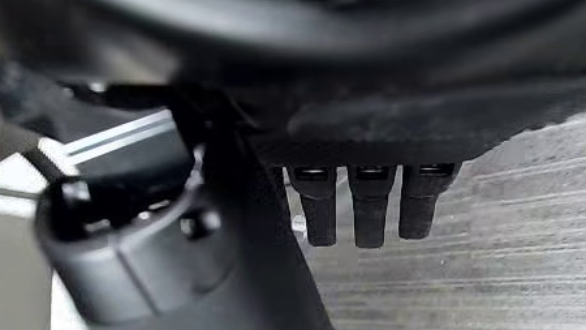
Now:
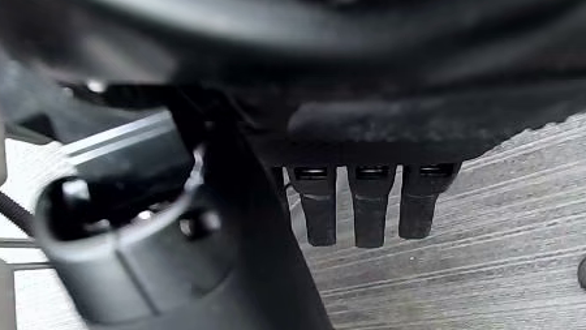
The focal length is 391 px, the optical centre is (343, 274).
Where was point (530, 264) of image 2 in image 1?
[569, 284]
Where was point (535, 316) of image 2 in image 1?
out of view
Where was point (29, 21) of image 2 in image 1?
on the gripper
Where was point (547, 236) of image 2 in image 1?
out of view
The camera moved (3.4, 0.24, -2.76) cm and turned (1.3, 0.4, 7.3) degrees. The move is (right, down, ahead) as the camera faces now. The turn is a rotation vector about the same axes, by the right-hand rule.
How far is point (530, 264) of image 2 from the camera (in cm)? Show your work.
Match in image 1: (569, 284)
Lens distortion: small
Without the rotation = (569, 284) rotated by (-1.3, -0.4, -7.3) degrees = (565, 264)
Disparity in x = 565 − 530 = 35 px
Pixels from centre = 565 − 343 = 222 px
Depth = (focal length × move right − pixels from centre × move ahead) ÷ disparity = (391 × 3.4 − 222 × (-2.76)) ÷ 35 = (1329.4 − (-612.72)) ÷ 35 = 1942.12 ÷ 35 = 55.5 cm
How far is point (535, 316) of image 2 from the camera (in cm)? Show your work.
Match in image 1: out of view, so can't triangulate
Depth by eye ≈ 55.1 cm
